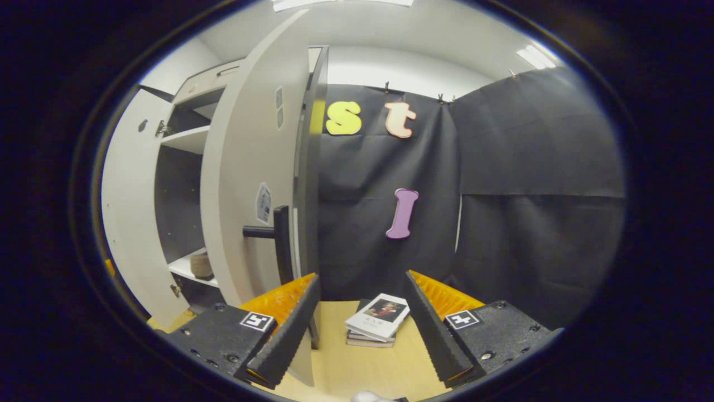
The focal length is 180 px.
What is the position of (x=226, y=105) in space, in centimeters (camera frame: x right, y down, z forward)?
(-8.8, -7.6, 7.6)

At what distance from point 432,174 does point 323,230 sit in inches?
27.75

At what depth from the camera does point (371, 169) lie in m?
0.92

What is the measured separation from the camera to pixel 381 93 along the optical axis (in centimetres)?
89.5

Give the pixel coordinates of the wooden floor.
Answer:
(357, 368)

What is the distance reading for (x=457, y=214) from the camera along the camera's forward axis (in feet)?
3.09

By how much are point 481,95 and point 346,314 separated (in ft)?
4.79

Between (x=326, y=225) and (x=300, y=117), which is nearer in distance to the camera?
(x=300, y=117)

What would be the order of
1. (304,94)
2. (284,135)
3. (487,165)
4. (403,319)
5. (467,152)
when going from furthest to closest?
1. (467,152)
2. (487,165)
3. (403,319)
4. (304,94)
5. (284,135)

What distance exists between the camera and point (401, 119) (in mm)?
906

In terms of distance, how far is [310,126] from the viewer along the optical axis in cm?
31.6

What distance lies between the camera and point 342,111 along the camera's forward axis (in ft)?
2.88

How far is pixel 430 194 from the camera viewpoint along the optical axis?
0.95 m

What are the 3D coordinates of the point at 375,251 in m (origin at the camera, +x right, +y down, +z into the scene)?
(0.099, 0.292, 0.960)

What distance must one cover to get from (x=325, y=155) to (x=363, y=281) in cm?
83.4

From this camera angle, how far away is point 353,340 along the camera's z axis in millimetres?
498

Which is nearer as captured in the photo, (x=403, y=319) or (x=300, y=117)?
(x=300, y=117)

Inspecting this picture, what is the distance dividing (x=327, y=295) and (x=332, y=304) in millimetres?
175
